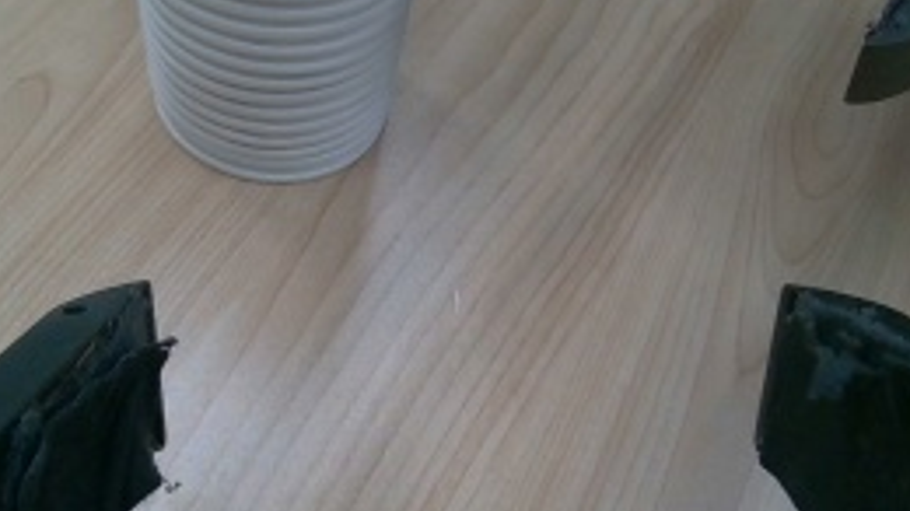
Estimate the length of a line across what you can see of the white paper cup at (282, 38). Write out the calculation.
Real size ≈ 6.7 cm
Edges: (145, 38), (400, 38)
Apparent size = 400 − 145 = 255 px
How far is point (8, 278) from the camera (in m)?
0.197
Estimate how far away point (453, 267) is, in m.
0.217
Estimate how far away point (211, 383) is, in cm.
19.1
